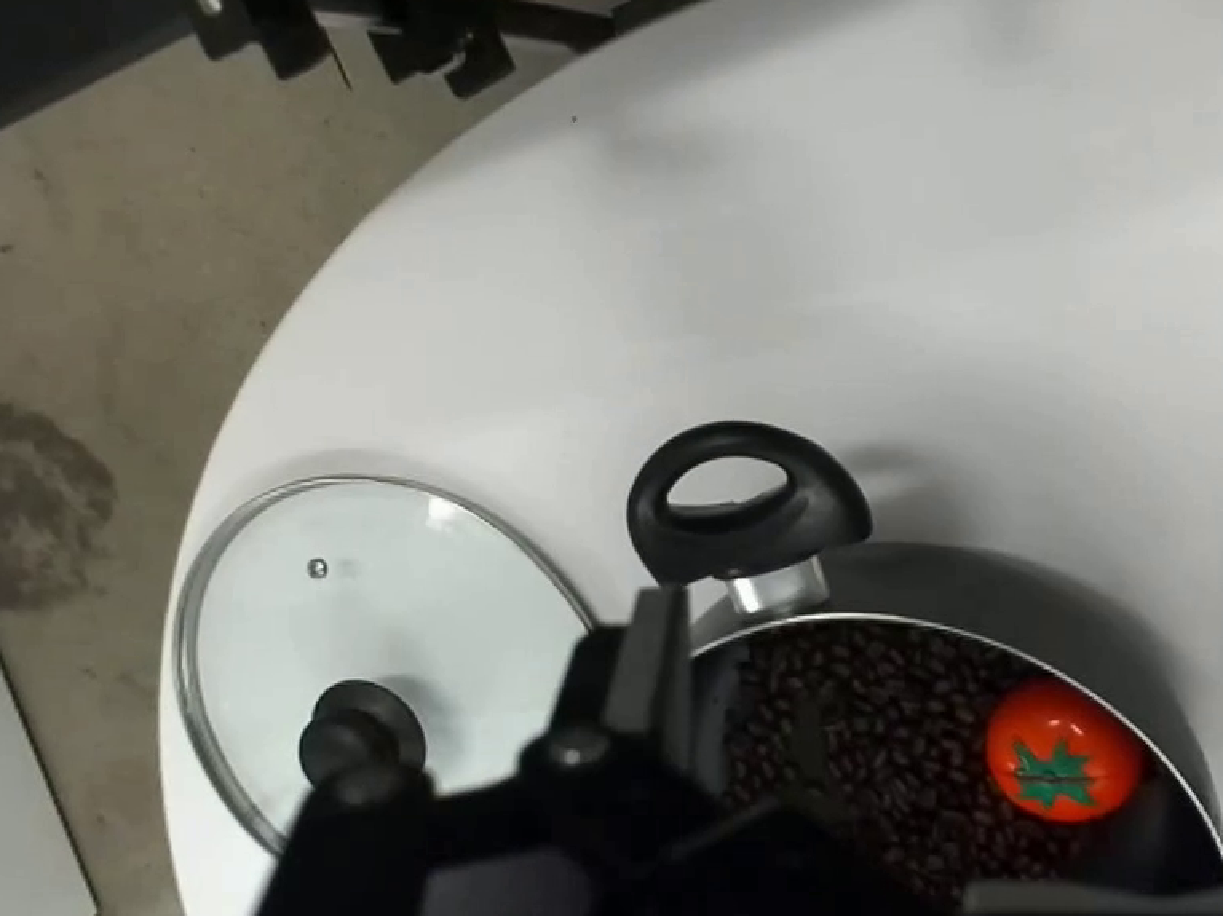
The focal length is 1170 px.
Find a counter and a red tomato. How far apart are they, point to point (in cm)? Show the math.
Counter: pixel (1120, 193), depth ≈ 43.1 cm
Red tomato: pixel (1064, 752), depth ≈ 45.9 cm
Offset across the image ≈ 21.3 cm
Depth offset = 45.9 - 43.1 = 2.8 cm
Distance = √(offset across the image² + depth offset²) = √(21.3² + 2.8²) = 21.5 cm
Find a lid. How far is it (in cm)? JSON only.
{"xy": [393, 607], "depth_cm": 58.3}
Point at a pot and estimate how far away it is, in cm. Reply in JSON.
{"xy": [1056, 624], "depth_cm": 42.5}
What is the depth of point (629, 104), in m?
0.464
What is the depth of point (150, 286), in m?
1.542
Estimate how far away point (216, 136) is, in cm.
144.5
